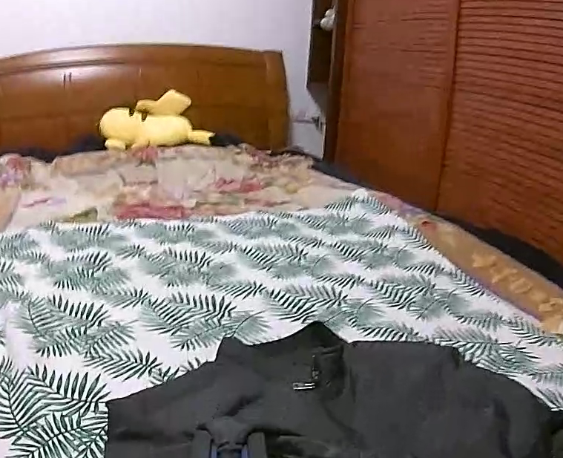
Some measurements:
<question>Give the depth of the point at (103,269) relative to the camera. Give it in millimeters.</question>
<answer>About 830 millimeters.</answer>
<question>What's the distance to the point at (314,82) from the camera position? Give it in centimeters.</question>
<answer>The camera is 235.7 centimeters from the point at (314,82).</answer>
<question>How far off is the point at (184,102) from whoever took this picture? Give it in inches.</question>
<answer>Maybe 75.7 inches.</answer>
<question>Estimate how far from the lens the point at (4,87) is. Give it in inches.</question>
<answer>Close to 67.2 inches.</answer>
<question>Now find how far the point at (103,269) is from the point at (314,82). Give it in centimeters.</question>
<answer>Estimated: 183.2 centimeters.</answer>
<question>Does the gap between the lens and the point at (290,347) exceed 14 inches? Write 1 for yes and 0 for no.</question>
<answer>1</answer>
